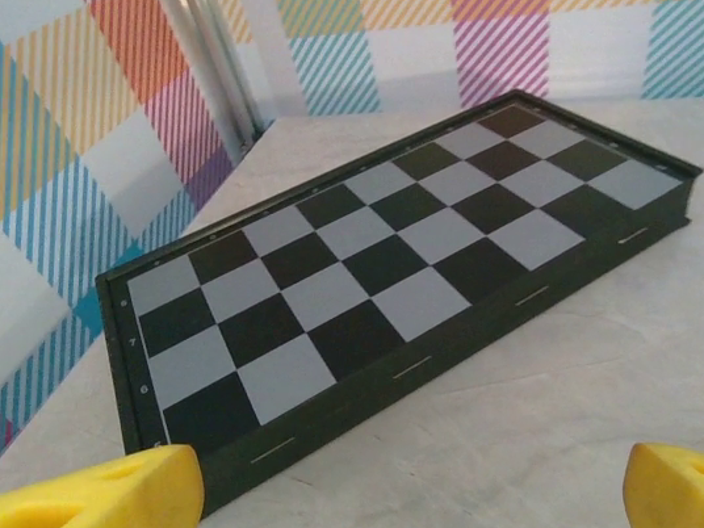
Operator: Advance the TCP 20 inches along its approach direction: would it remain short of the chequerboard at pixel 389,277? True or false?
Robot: false
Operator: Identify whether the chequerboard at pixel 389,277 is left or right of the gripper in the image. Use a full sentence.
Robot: For alignment with the chequerboard at pixel 389,277, the direction of travel is left.
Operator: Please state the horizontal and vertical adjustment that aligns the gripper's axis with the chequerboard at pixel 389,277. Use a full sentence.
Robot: To line the gripper up with the chequerboard at pixel 389,277 in its own frame, it should move 0.4 inches to the left and 2.2 inches down.
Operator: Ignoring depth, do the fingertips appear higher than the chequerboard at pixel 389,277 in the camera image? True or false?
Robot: False.
